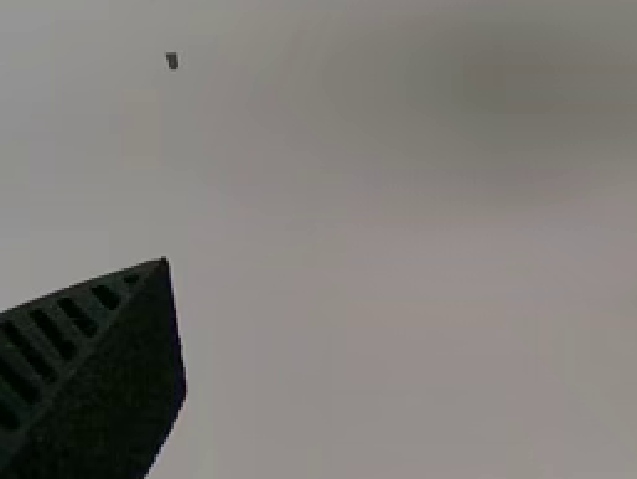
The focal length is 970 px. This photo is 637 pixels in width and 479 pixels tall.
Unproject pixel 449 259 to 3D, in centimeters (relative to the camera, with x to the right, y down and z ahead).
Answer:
(4.4, 0.7, 32.4)

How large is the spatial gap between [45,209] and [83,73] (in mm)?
49

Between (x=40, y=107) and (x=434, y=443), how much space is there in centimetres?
17.0

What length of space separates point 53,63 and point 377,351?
146mm

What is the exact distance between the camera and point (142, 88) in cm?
34.3

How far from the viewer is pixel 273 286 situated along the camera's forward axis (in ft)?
1.057

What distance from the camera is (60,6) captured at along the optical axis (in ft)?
1.158

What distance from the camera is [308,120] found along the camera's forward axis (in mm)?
339

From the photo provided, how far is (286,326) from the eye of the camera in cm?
31.8

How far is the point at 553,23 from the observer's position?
350mm

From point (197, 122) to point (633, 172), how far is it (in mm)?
151

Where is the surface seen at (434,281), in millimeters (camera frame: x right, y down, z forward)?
(39, 14, 322)

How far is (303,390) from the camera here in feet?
1.023

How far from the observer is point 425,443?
0.306 m

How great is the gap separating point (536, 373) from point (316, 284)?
0.078m

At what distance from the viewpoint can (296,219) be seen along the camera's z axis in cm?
32.9

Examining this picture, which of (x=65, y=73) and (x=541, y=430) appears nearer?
(x=541, y=430)

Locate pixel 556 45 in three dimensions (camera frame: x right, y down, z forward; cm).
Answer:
(8.7, -7.1, 34.7)

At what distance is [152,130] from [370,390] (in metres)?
0.113

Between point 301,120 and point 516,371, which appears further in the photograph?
point 301,120

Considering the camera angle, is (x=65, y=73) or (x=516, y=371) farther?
(x=65, y=73)
